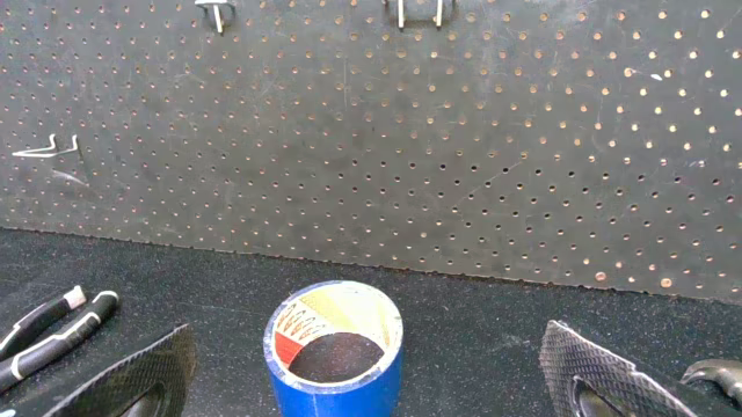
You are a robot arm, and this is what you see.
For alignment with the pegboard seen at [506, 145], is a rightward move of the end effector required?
Yes.

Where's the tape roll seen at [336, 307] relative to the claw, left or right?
Left.

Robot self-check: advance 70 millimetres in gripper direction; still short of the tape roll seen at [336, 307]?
Yes.

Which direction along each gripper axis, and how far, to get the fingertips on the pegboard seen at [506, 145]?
107 millimetres to the right; 24 millimetres down; 226 millimetres forward.

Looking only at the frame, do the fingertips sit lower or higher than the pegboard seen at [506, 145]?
Lower.

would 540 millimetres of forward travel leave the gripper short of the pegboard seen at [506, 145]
No.

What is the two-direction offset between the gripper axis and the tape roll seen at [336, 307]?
28 millimetres to the left; 129 millimetres down.

